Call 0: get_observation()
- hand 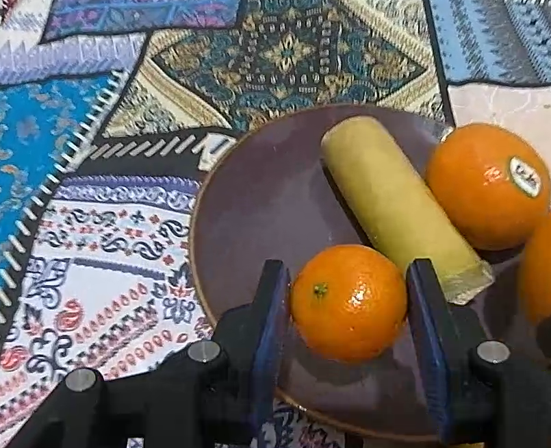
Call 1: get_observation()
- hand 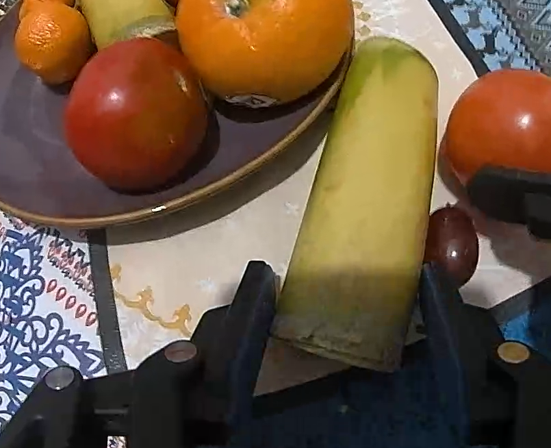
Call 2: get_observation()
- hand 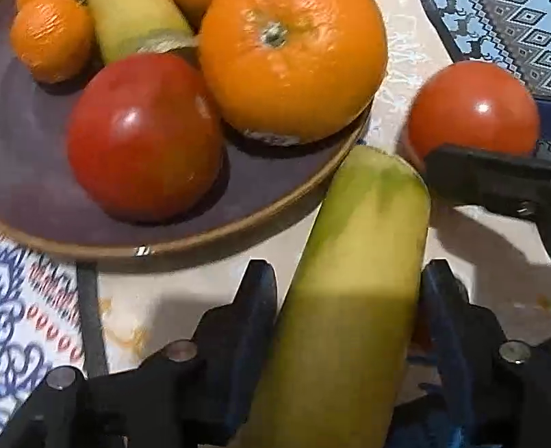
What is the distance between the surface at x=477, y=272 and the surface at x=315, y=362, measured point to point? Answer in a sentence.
That's roughly 8 cm.
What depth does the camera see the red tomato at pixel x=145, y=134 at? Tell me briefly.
Close to 10 cm.
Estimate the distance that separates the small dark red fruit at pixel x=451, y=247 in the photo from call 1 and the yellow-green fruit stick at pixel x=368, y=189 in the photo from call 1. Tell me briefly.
Approximately 3 cm.
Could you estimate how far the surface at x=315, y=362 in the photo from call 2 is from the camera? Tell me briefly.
10 cm, roughly.
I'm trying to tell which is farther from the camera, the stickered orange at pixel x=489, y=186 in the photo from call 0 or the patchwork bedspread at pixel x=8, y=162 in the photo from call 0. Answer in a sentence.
The patchwork bedspread is more distant.
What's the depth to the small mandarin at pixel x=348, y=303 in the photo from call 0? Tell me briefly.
Maybe 10 cm.
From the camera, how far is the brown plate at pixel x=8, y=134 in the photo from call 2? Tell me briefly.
Depth: 14 cm.
